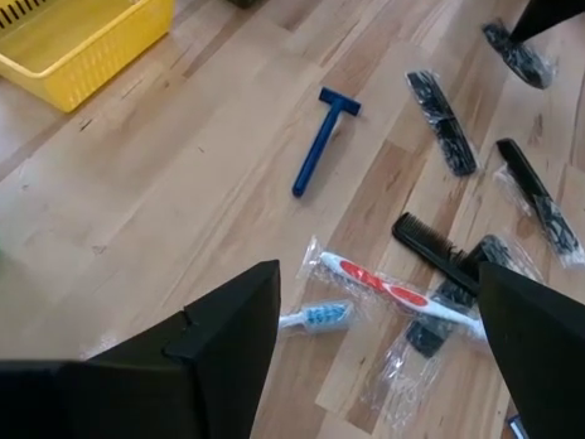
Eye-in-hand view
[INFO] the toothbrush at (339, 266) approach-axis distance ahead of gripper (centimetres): 18.3
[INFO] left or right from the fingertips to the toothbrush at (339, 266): left
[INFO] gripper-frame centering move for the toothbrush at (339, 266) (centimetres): left 1.4, down 8.7
